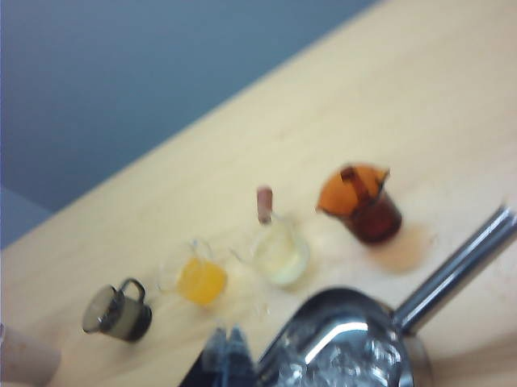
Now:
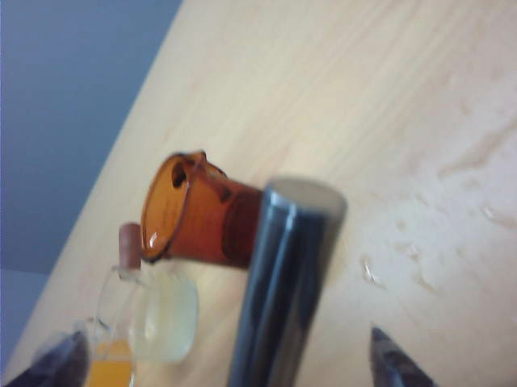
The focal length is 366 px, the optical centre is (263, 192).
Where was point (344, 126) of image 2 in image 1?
[464, 182]
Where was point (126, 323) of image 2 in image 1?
[260, 247]
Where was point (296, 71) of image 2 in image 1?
[431, 135]
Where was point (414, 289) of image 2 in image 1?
[493, 276]
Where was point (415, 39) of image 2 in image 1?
out of view
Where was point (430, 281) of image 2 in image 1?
[503, 274]
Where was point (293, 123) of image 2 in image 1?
[422, 166]
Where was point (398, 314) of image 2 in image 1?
[480, 285]
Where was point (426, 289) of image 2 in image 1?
[499, 277]
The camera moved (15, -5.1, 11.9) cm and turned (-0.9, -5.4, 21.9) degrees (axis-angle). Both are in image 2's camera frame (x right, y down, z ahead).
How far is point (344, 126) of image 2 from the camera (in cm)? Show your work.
In image 1: (464, 182)
Lens distortion: small
With the camera's turn undone = (464, 182) rotated by (0.9, 5.4, -21.9) degrees = (490, 90)
Disparity in x = 490 - 344 = 146 px
Pixels from centre = 490 - 263 = 227 px
Depth = (focal length × move right - pixels from centre × move ahead) / disparity = (366 × 15 - 227 × 11.9) / 146 = (5490 - 2701.3) / 146 = 2788.7 / 146 = 19.1 cm
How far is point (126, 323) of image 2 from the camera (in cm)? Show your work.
In image 1: (260, 247)
Lens distortion: small
With the camera's turn undone = (260, 247) rotated by (0.9, 5.4, -21.9) degrees = (313, 232)
Disparity in x = 313 - 126 = 187 px
Pixels from centre = 313 - 263 = 50 px
Depth = (focal length × move right - pixels from centre × move ahead) / disparity = (366 × 15 - 50 × 11.9) / 187 = (5490 - 595) / 187 = 4895 / 187 = 26.2 cm
